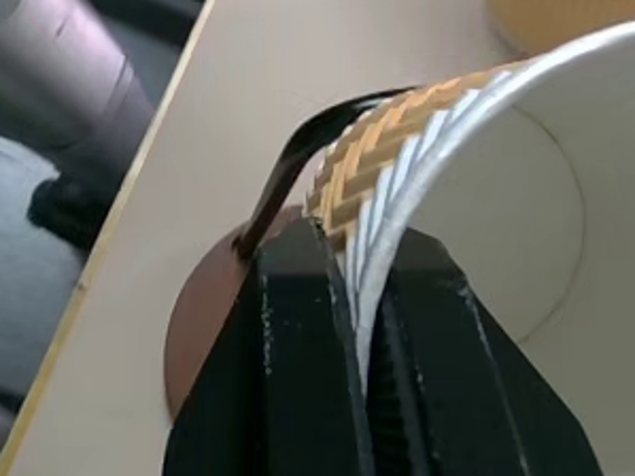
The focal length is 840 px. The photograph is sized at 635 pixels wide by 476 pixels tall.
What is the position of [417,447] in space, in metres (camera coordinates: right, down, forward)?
(0.007, 0.015, 0.065)

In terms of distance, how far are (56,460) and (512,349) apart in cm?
22.1

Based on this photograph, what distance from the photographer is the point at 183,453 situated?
0.065 meters

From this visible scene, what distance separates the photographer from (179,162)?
0.956 ft

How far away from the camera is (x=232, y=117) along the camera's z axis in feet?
0.981

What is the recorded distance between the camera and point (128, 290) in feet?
0.910

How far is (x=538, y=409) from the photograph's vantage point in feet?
0.222

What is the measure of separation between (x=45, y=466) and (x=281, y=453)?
221 millimetres

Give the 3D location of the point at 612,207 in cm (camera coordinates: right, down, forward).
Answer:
(4.9, -0.5, 14.5)

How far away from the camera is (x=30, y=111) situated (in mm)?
473

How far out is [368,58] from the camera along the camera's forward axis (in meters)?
0.315

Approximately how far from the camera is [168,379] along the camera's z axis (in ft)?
0.886

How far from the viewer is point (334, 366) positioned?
6.7cm

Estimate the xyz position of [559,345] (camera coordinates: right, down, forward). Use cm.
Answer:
(4.4, 1.9, 16.1)

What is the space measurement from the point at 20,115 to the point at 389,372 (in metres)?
0.453

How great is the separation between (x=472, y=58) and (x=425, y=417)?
276 mm

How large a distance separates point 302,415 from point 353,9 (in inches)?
10.81
